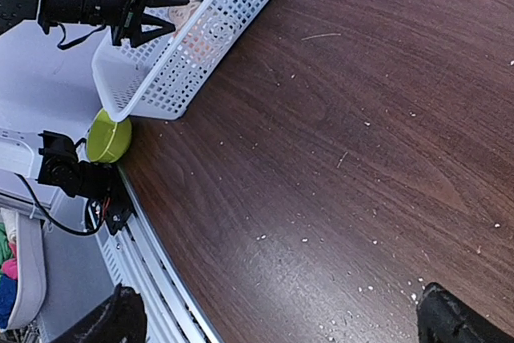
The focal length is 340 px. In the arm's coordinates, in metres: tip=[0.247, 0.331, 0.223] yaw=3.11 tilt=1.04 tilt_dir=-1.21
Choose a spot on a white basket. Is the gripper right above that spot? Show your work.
White basket: pixel (152, 80)
Spot straight below the gripper: (415, 292)
Error right in the picture ~ -0.249 m
Error up in the picture ~ 0.253 m
Picture right, in the arm's axes = (cos(yaw), sin(yaw)) = (cos(3.11), sin(3.11)) = (-1.000, 0.032)
Picture up, in the arm's axes = (-sin(yaw), cos(yaw)) = (-0.032, -1.000)
Move = error right * picture right + error up * picture up = -0.249 * (-1.000, 0.032) + 0.253 * (-0.032, -1.000) = (0.241, -0.261) m
Target = tip + move = (0.247, 0.331) + (0.241, -0.261) = (0.488, 0.070) m
Distance to move = sqrt(0.241**2 + (-0.261)**2) = 0.355 m
Lined up (within 0.02 m)? 0.355 >= 0.02, so no
